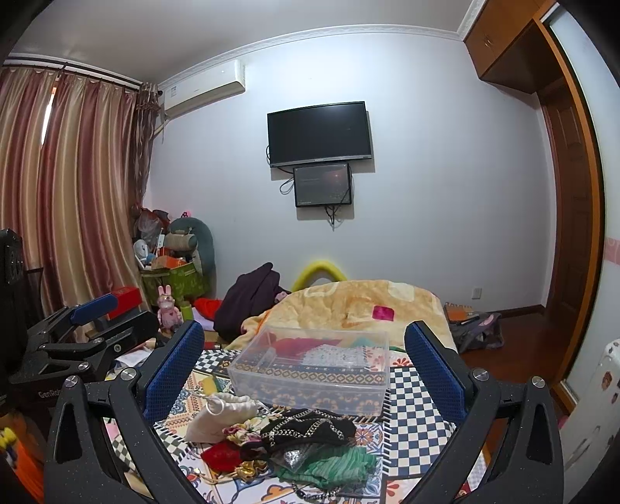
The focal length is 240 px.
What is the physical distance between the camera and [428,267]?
5.246 ft

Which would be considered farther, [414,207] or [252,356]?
[414,207]

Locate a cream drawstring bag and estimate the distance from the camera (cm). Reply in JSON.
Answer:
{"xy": [221, 419], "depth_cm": 26.2}

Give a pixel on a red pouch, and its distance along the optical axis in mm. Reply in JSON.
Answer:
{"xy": [221, 456], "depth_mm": 225}

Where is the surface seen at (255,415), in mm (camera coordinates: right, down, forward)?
(-73, 246, 308)

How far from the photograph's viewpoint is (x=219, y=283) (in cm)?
200.5

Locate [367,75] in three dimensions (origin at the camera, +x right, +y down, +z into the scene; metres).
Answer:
(0.489, -1.375, 1.387)

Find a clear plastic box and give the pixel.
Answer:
(310, 368)

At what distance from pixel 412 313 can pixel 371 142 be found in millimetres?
1225

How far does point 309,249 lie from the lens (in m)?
1.77

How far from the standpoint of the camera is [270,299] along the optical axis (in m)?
1.10

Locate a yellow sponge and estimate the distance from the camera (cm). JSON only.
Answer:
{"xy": [211, 384], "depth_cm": 36.2}

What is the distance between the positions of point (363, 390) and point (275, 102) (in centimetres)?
192.5

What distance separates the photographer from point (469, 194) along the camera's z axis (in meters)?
1.41

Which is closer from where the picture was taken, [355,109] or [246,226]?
[355,109]

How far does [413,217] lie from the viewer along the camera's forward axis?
155.2 centimetres

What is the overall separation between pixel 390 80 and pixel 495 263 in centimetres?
163.8

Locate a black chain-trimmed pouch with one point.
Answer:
(306, 430)

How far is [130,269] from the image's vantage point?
1.54m

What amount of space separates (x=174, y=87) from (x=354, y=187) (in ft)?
6.32

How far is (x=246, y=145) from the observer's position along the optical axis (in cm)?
170.7

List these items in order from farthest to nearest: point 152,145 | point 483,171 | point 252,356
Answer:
point 152,145 > point 483,171 > point 252,356

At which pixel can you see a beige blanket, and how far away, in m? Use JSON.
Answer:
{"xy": [357, 306], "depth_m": 0.902}
